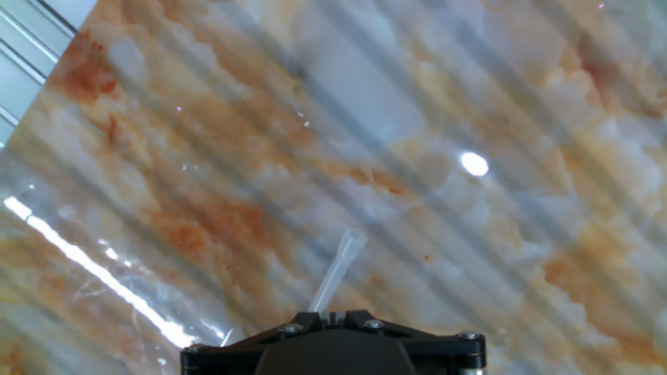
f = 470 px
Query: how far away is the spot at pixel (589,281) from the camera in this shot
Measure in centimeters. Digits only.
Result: 30.8
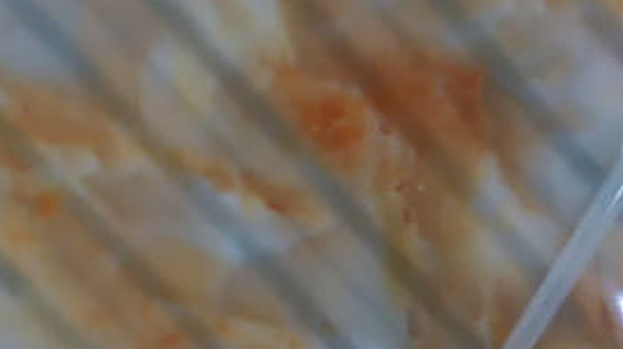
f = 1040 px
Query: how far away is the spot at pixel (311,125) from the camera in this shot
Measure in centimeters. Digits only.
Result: 40.3
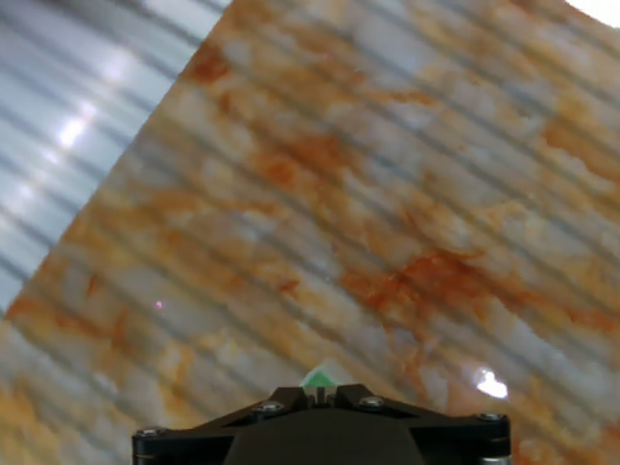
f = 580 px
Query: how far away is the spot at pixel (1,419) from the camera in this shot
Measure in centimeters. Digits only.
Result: 54.5
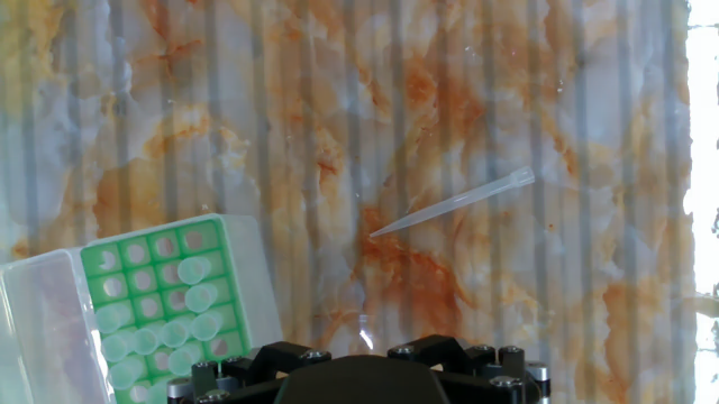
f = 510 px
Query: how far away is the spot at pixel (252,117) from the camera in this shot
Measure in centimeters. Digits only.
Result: 44.6
